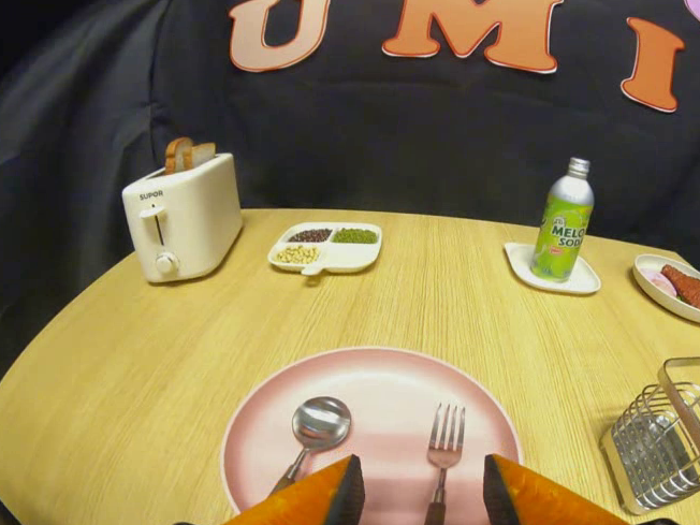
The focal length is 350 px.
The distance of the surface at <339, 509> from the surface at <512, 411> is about 20.7 centimeters.
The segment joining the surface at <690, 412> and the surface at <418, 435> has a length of 18.8 centimeters.
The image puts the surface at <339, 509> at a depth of 8.8 centimeters.
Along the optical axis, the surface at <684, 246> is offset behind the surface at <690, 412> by 46.5 centimeters.
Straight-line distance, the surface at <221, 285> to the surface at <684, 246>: 98.3 centimeters.
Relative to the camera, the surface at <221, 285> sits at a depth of 44.4 centimeters.
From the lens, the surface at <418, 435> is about 21.8 centimeters away.
